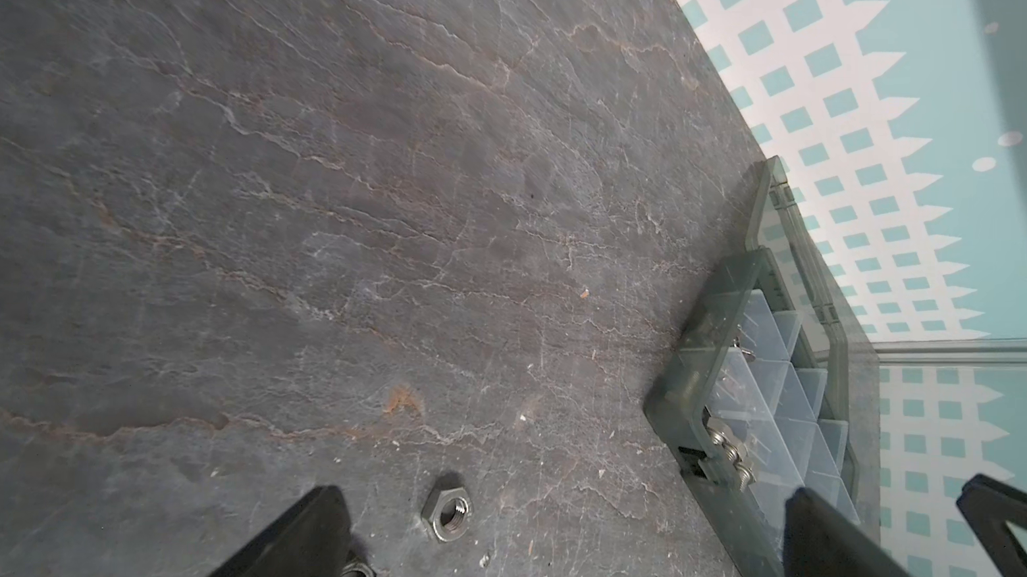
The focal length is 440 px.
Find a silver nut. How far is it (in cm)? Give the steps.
Location: (448, 508)
Opposite edges: (446, 541), (447, 488)
Span in the image = √((447 − 446)² + (541 − 488)²) = 53 px
Real span ≈ 2.5 cm
Depth = focal length × real span / span in the image = 440 × 2.5 / 53 = 20.8 cm
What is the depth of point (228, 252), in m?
0.17
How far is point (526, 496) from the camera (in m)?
0.25
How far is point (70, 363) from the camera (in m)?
0.14
